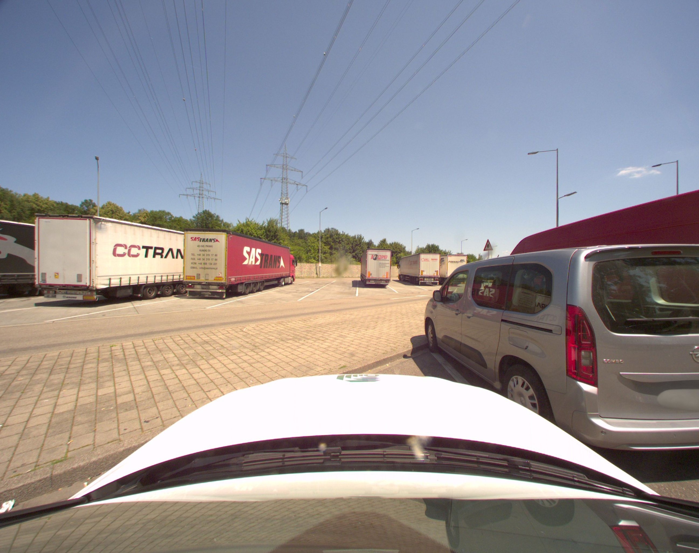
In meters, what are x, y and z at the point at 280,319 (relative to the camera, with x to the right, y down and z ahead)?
(-2.43, 1.46, 8.64)

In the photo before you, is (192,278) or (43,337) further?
(192,278)

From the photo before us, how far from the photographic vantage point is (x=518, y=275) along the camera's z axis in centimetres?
297

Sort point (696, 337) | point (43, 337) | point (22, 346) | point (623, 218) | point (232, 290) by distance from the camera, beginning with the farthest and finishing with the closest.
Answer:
point (232, 290)
point (43, 337)
point (22, 346)
point (623, 218)
point (696, 337)

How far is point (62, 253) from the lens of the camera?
1146 centimetres

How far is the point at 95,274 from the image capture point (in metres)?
11.6

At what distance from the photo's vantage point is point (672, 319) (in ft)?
6.57

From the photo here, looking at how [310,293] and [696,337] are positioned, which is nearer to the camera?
[696,337]

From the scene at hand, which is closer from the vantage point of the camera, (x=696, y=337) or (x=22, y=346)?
(x=696, y=337)

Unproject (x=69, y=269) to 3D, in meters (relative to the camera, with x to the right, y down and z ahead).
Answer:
(-12.48, -0.24, 11.47)

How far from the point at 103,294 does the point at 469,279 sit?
18434mm

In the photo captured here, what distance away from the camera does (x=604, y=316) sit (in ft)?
6.58

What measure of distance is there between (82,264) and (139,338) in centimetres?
872

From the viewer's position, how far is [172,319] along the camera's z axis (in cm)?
901

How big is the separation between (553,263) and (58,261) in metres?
17.3

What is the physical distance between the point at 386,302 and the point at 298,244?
4116 centimetres

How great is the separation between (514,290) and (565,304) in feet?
2.47

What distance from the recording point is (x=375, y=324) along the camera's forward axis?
7.35 m

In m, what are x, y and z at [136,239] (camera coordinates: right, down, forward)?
(-11.36, -1.84, 13.66)

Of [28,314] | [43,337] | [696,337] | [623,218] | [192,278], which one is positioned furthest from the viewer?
[192,278]

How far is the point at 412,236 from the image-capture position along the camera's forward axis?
68.8 metres

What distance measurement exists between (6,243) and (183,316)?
487 inches

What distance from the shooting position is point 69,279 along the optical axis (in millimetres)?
11496
